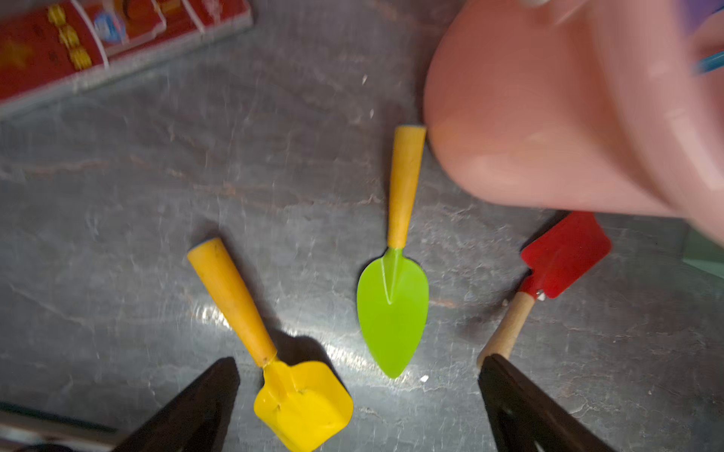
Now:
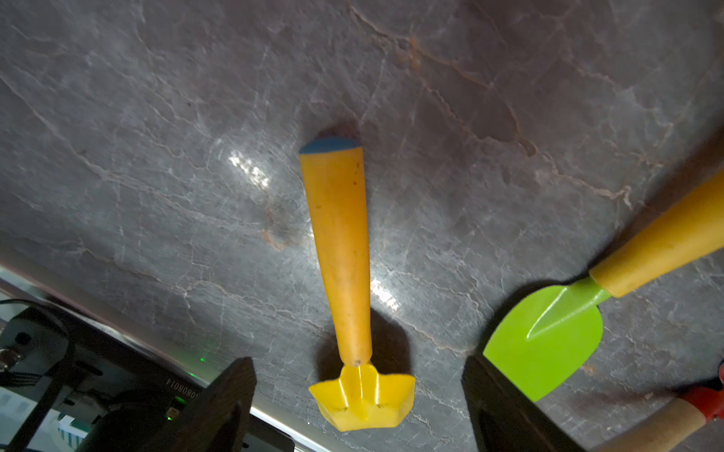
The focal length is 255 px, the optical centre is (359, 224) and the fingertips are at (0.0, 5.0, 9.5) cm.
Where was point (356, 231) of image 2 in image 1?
[228, 278]
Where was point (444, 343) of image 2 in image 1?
[340, 333]
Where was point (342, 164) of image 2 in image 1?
[207, 248]
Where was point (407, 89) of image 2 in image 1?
[235, 204]
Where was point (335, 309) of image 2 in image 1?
[236, 329]
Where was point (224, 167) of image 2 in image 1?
[154, 284]
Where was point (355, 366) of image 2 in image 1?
[267, 365]
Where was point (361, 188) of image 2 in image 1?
[224, 257]
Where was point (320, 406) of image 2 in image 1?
[268, 423]
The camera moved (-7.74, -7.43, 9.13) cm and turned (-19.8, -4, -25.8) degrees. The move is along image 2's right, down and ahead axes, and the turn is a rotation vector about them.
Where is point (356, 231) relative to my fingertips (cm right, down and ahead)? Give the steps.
Same point in image 1: (228, 278)
Lens distortion: small
With the camera's turn undone = (228, 278) rotated by (19.8, 4, 25.8) degrees = (256, 133)
Disparity in x = 256 - 356 = -100 px
Pixels from centre = 256 - 359 = -103 px
Depth = (focal length · move right - pixels from centre · move ahead) / disparity = (255 · (-7.74) - (-103) · 9.13) / (-100) = (-1973.7 - (-940.39)) / (-100) = -1033.31 / (-100) = 10.3 cm
Right of the camera = (x - centre x) · depth / focal length = (356 - 359) · 10.3 / 255 = -0.1 cm
Down from the camera = (y - centre y) · depth / focal length = (231 - 224) · 10.3 / 255 = 0.3 cm
Offset = (right, down, depth) - fingertips = (-0.1, 0.3, 10.3) - (0.0, 5.0, 9.5) = (-0.1, -4.7, 0.8) cm
Would closing now pinch that exact spot? no
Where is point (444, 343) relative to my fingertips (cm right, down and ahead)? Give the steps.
Same point in image 1: (340, 333)
Lens distortion: small
With the camera's turn undone = (340, 333) rotated by (19.8, 4, 25.8) degrees = (335, 228)
Disparity in y = 228 - 343 = -115 px
Pixels from centre = 228 - 224 = 4 px
Depth = (focal length · move down - pixels from centre · move ahead) / disparity = (255 · (-7.43) - 4 · 9.13) / (-115) = (-1894.65 - 36.52) / (-115) = -1931.17 / (-115) = 16.8 cm
Right of the camera ≈ 5.7 cm
Down from the camera ≈ 7.4 cm
Offset = (right, down, depth) - fingertips = (5.7, 7.4, 16.8) - (0.0, 5.0, 9.5) = (5.7, 2.4, 7.3) cm
Would closing now pinch that exact spot? no
